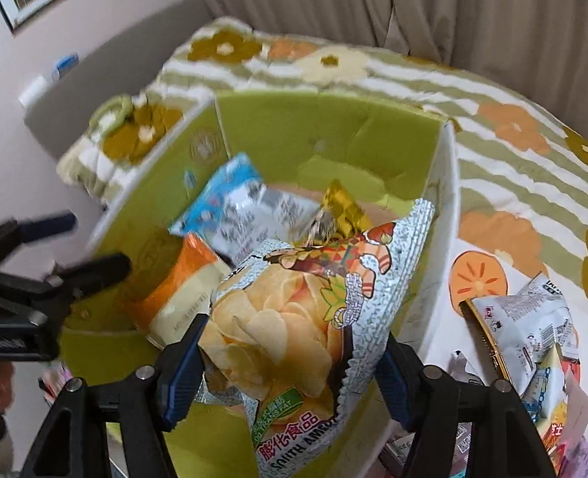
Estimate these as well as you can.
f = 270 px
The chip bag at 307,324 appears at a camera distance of 8 centimetres.
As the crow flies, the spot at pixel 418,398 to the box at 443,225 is 12 centimetres.
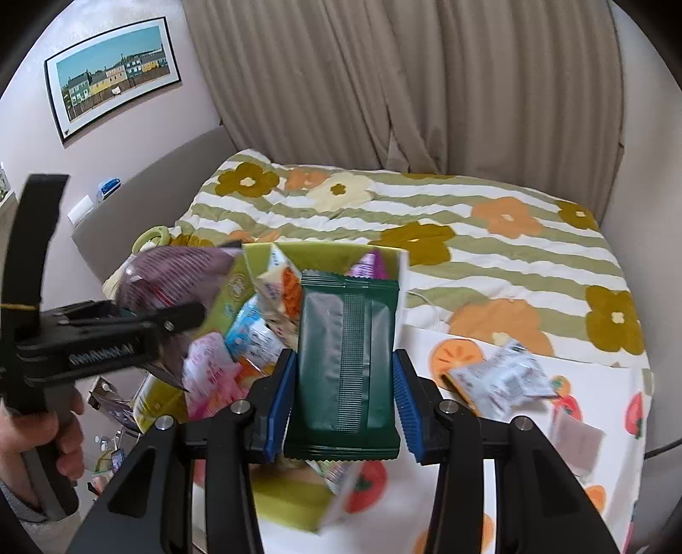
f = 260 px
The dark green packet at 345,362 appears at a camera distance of 11 centimetres.
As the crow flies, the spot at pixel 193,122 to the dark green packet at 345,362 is 153 centimetres.
